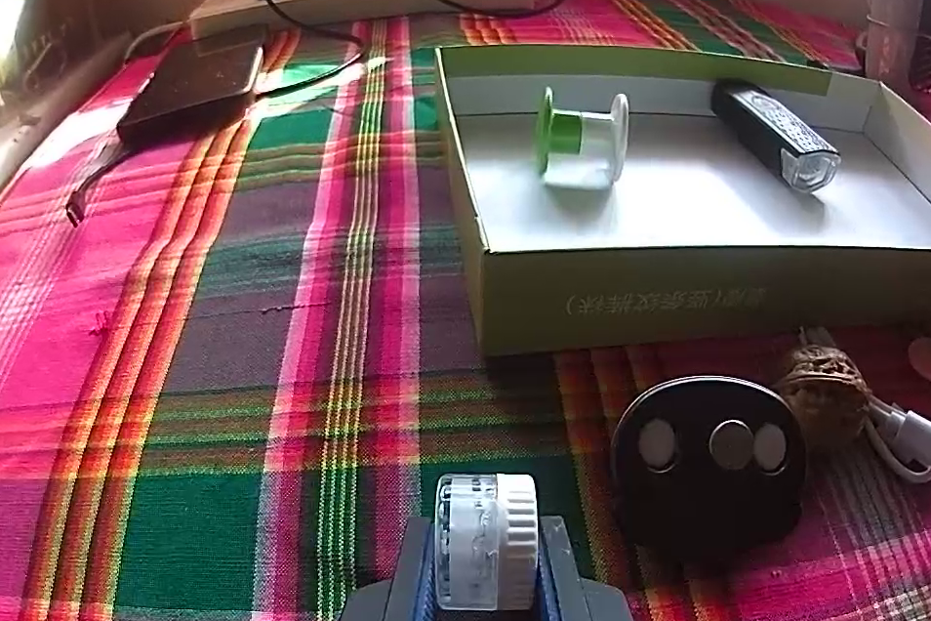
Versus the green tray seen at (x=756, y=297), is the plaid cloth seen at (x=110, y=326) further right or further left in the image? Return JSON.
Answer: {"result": "left"}
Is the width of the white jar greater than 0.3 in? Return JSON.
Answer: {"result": true}
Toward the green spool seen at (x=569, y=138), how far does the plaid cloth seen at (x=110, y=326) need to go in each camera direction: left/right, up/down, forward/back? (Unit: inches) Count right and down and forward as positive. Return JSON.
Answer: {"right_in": 6.1, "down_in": -2.8, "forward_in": 1.3}
